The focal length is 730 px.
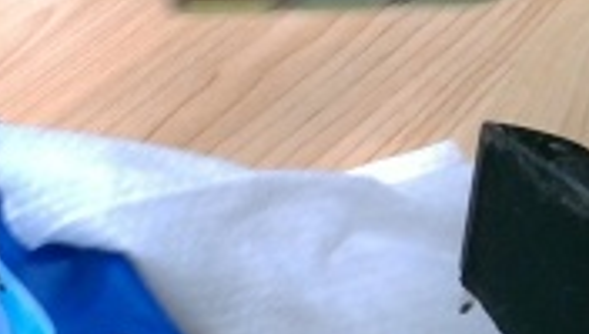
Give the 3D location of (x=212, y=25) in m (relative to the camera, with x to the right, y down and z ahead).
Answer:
(-0.034, -0.058, 0.296)

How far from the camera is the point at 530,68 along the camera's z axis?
27.2 centimetres

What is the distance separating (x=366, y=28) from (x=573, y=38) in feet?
0.240

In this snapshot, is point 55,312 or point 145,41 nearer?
point 55,312

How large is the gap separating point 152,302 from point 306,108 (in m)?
0.122

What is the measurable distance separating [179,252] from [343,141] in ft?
0.277

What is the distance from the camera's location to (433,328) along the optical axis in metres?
0.179

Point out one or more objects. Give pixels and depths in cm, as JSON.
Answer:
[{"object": "white wipe", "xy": [286, 258], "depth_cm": 18.2}]

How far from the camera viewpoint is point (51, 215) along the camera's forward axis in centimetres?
17.9

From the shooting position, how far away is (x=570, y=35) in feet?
0.942

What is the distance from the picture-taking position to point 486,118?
0.251 metres

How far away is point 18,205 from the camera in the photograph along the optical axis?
185 mm

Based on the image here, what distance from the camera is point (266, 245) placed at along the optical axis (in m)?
0.181

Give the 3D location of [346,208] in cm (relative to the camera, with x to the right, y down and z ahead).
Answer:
(1.2, 1.1, 19.1)

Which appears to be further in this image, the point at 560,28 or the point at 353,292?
the point at 560,28

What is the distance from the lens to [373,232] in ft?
0.632

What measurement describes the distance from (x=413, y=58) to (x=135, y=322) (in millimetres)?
167
